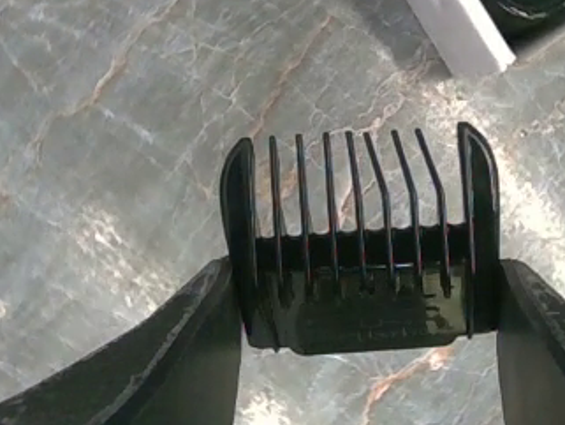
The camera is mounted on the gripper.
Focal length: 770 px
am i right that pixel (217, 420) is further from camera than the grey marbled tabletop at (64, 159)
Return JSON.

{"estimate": false}

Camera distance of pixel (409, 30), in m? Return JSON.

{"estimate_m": 0.28}

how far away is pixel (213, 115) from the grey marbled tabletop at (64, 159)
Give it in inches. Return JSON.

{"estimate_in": 2}

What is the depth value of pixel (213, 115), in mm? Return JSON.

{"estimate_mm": 282}

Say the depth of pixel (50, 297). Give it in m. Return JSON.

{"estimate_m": 0.29}

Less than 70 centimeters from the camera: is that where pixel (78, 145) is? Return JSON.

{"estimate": true}

